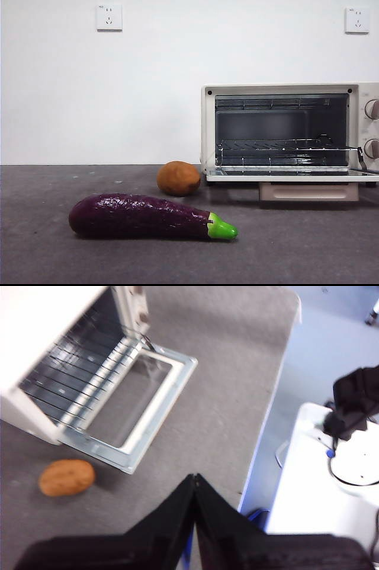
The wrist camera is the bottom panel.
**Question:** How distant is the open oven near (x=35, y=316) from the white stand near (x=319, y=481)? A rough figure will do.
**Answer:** 58 cm

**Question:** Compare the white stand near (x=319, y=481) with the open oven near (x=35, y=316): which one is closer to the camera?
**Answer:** the open oven

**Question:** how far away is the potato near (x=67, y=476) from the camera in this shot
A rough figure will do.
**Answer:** 48 cm

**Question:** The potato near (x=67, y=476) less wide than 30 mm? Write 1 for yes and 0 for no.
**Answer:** 0

